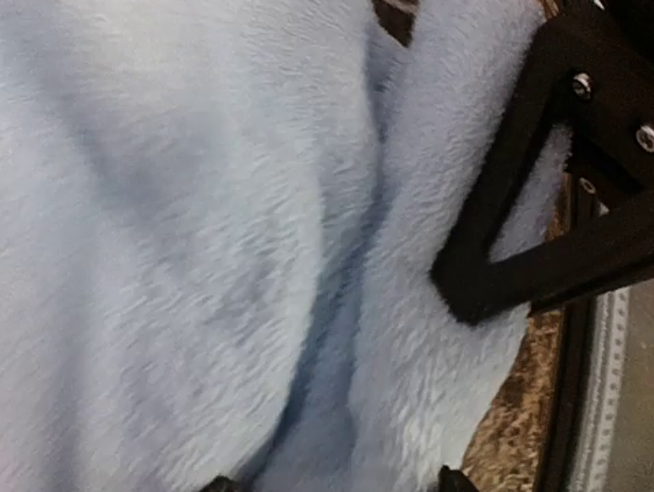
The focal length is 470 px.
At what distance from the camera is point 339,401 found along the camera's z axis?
0.097 metres

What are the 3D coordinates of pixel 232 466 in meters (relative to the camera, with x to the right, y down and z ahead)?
(-0.020, 0.046, 0.089)

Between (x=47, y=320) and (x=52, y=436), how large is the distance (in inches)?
0.86

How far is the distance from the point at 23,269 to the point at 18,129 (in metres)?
0.026

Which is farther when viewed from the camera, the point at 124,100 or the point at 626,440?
the point at 626,440

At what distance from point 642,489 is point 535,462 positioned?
305 mm

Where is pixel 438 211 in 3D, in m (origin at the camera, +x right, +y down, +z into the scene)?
(0.025, -0.008, 0.104)

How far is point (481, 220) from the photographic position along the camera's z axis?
10.2cm

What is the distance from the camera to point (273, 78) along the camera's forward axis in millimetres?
103

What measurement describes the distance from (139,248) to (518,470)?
0.663 ft

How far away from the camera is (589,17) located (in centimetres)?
9.7

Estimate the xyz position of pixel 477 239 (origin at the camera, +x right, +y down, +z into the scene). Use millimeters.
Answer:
(34, -1, 101)

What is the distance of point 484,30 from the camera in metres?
0.104

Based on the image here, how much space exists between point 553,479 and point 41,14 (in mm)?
298

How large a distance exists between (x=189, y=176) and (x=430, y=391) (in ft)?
0.215

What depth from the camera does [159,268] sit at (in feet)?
0.284

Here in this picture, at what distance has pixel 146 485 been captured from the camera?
0.080 meters

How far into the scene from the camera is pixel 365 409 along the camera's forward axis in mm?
91

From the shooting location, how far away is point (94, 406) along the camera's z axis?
0.077 m
